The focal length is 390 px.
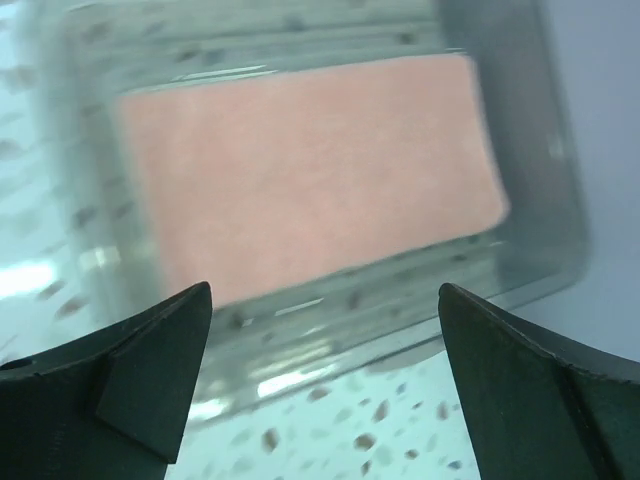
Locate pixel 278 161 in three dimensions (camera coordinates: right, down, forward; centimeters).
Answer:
(-4.5, -7.6, 35.5)

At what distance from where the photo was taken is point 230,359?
0.363 m

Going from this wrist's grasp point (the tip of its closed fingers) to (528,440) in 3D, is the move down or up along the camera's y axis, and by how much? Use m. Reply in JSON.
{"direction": "down", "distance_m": 0.024}

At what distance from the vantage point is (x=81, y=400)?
0.071 meters

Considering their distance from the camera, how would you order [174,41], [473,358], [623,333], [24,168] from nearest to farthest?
[473,358] → [24,168] → [174,41] → [623,333]

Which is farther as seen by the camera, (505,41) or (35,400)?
(505,41)

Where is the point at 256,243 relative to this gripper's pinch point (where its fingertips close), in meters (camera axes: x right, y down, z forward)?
(-0.061, -0.020, 0.197)

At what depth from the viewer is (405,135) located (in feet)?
1.292

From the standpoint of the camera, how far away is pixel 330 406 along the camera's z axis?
0.391 meters

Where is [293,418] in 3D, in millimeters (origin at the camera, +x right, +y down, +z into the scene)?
(-33, 167, 379)

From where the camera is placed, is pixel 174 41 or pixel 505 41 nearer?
pixel 174 41

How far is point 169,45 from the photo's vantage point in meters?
0.351

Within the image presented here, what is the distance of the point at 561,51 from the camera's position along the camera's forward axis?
368 mm

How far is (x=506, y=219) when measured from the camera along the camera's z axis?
1.464ft

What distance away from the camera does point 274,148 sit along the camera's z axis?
0.354 m

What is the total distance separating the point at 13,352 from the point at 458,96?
47.1 centimetres

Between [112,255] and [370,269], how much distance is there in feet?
0.786

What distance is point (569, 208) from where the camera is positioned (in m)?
0.383

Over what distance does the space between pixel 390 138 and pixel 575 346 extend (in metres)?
0.328

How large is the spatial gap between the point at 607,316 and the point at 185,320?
42.3cm

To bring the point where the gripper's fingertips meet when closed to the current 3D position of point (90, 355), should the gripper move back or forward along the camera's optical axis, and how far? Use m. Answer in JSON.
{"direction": "back", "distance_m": 0.070}

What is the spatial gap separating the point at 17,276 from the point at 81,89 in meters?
0.164

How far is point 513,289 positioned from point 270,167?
12.42 inches

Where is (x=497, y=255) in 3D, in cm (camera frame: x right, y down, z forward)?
(19.5, 1.1, 45.2)

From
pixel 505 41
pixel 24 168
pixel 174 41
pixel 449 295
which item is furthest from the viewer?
pixel 505 41

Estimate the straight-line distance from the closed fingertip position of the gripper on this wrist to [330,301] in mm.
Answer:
246

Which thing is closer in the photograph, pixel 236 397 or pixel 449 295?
pixel 449 295
